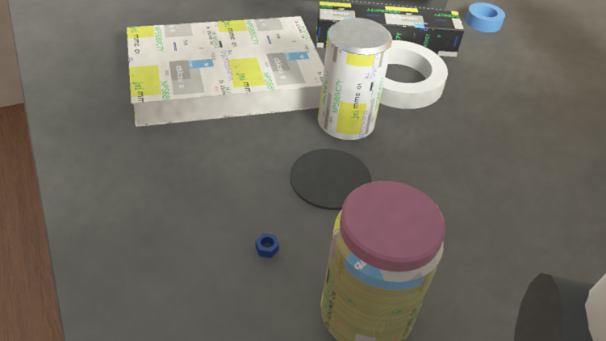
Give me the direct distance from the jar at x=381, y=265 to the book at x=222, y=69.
37 centimeters
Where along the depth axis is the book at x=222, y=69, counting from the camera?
65 centimeters
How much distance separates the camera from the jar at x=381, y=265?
37 centimeters
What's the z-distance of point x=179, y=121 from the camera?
63 centimeters
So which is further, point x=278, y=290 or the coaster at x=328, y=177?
the coaster at x=328, y=177
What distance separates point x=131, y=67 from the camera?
64 centimeters
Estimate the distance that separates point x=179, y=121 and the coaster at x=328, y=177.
18 centimeters
